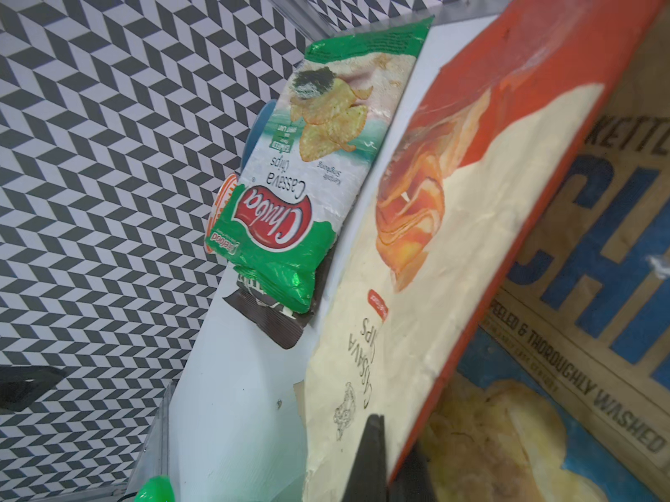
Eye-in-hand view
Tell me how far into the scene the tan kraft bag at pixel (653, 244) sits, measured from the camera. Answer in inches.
3.0 inches.
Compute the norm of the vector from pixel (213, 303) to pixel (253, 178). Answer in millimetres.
283 millimetres.
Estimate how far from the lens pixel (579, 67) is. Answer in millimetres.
66 millimetres.
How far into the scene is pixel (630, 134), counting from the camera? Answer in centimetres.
8.8 centimetres.
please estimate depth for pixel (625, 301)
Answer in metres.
0.080 metres.
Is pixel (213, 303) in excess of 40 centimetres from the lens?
Yes.
